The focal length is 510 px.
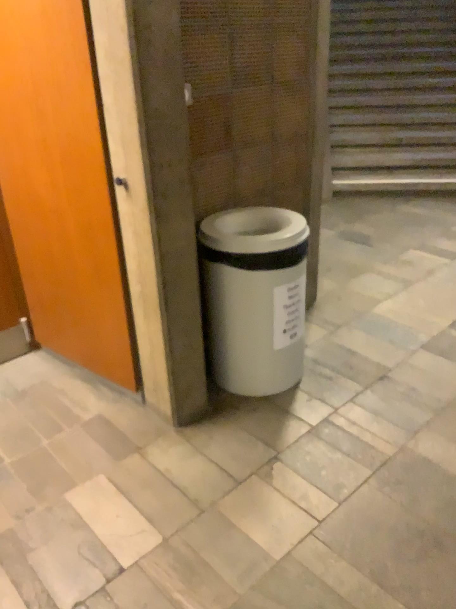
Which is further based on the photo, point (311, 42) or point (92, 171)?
point (311, 42)

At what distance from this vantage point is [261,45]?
2201mm

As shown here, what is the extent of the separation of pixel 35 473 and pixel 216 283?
3.24 ft

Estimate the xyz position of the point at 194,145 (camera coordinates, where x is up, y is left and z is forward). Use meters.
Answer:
(0.63, 0.13, 2.13)

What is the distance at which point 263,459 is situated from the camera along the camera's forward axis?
1925mm

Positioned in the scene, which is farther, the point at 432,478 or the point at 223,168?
the point at 223,168

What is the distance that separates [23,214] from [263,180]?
1121mm

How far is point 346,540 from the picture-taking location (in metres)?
1.59

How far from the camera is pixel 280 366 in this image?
2.22 m

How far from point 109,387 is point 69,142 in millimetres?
1082

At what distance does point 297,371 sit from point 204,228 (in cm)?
77

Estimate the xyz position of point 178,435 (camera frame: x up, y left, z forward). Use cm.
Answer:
(-55, 20, 207)

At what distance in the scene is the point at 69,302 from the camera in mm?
2312

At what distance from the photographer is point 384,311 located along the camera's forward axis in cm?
290

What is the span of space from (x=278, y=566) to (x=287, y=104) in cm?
193

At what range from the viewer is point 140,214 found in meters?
1.76

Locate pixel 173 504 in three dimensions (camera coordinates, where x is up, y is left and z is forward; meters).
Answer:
(-0.70, 0.18, 1.75)

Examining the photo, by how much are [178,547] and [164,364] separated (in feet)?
2.12

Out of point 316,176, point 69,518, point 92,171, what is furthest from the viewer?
point 316,176

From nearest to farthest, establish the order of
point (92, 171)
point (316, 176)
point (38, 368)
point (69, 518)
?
point (69, 518) < point (92, 171) < point (38, 368) < point (316, 176)

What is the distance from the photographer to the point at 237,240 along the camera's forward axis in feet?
6.86

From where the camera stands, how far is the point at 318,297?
3.10m

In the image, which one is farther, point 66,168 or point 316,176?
point 316,176
